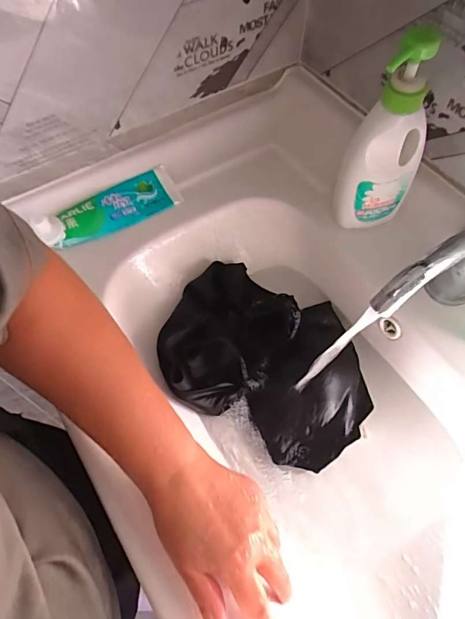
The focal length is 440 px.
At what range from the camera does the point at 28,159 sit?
0.482 meters

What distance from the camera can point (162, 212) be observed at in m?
0.536

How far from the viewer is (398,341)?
1.622 feet

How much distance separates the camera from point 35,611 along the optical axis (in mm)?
203

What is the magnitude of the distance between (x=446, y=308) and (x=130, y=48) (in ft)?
1.438

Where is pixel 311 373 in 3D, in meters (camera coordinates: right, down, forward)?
(0.081, 0.066, 0.450)

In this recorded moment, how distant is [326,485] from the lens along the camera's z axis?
465 millimetres

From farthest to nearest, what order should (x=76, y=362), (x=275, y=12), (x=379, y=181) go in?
(x=275, y=12)
(x=379, y=181)
(x=76, y=362)

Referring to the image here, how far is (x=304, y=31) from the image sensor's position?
0.554m

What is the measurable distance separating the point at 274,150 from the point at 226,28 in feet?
0.503

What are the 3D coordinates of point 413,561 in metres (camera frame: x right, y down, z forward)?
(0.171, 0.237, 0.410)

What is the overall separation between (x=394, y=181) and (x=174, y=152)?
10.79 inches

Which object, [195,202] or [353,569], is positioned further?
[195,202]

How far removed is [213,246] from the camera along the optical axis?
0.553m

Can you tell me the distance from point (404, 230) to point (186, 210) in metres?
0.267

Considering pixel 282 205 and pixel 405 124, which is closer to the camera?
pixel 405 124

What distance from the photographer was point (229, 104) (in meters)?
0.577

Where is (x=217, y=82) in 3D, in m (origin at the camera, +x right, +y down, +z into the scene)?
(-0.018, -0.284, 0.544)

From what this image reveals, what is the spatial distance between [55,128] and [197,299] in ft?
0.801

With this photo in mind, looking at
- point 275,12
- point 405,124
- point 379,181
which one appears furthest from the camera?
point 275,12

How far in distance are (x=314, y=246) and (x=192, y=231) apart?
15.7 cm

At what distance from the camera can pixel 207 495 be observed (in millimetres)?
321

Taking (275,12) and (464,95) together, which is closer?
(464,95)
